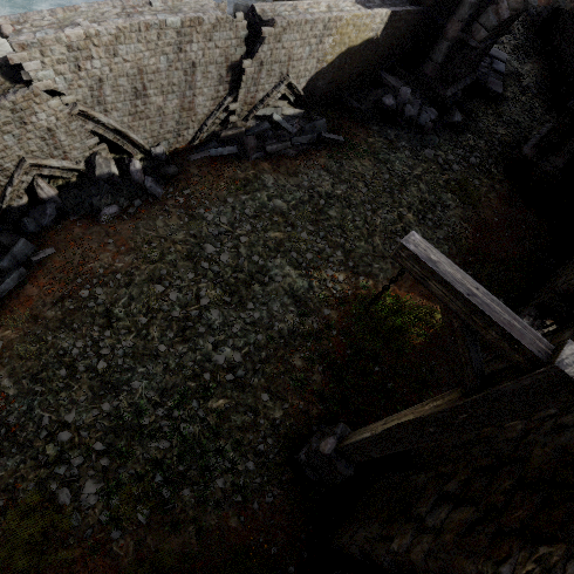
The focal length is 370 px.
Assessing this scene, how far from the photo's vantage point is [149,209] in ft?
26.4

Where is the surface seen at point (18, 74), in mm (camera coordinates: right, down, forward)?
(-4675, -3688, 6245)

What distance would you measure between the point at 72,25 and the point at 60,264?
4.16m

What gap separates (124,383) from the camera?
6.22 meters

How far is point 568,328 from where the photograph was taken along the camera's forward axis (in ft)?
19.8

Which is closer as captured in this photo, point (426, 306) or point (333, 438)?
point (333, 438)

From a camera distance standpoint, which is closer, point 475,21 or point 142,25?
point 142,25

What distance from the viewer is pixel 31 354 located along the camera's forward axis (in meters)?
5.97

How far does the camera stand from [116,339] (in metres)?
6.54

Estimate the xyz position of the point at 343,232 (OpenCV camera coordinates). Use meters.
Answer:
(1.32, -1.28, 9.04)

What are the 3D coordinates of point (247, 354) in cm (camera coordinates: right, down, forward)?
(-75, 128, 702)

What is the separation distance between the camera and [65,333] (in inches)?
251

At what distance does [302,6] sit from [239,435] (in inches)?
376

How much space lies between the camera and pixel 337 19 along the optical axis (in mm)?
8934

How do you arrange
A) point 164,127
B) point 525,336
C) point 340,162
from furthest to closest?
point 340,162 > point 164,127 > point 525,336

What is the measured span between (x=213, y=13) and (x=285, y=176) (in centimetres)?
360

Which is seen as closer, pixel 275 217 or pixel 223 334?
pixel 223 334

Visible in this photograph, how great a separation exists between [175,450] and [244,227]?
4.74 metres

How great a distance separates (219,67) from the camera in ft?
27.0

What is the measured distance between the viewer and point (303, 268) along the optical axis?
8.26 metres

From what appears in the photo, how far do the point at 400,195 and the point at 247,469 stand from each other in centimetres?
761

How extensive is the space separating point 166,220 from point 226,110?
3.33m

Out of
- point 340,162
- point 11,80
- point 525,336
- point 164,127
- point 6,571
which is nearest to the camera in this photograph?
point 525,336
